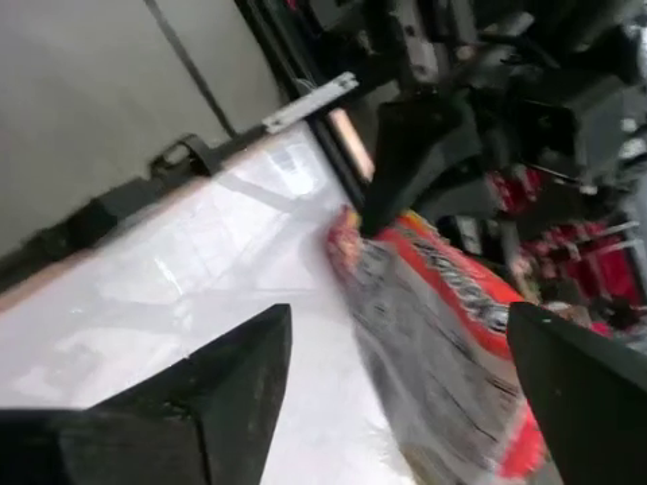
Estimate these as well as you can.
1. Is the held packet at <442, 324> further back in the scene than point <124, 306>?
No.
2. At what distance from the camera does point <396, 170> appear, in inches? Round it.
~9 inches.
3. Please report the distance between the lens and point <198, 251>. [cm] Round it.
~42 centimetres.
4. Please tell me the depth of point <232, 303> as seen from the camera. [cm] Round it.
~43 centimetres.
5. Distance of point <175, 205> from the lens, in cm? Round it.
~41 centimetres.
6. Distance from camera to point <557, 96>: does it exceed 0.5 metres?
No.
